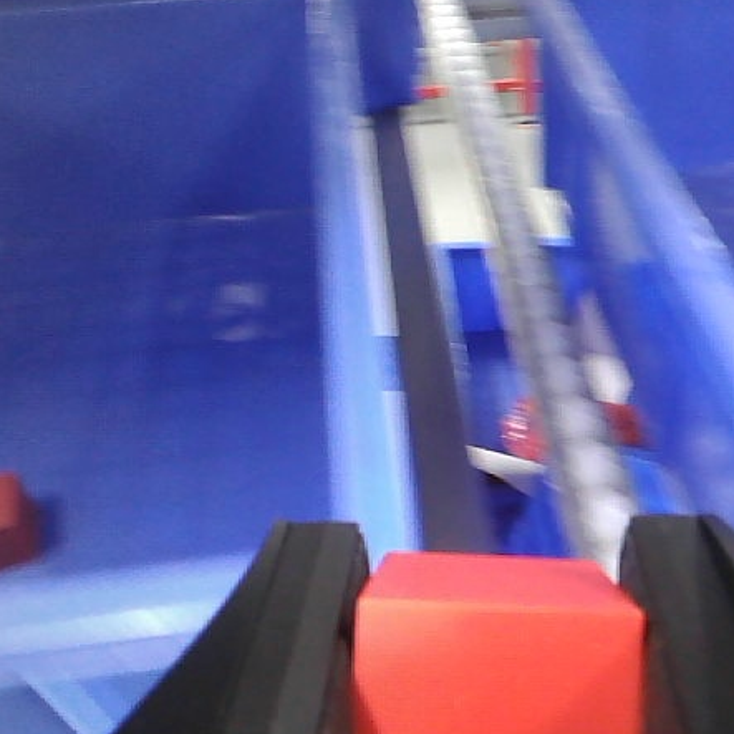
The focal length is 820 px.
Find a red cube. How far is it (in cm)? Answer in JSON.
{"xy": [499, 663], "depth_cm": 9.3}
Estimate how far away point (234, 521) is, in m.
0.45
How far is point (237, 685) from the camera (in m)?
0.08
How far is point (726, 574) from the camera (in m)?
0.09
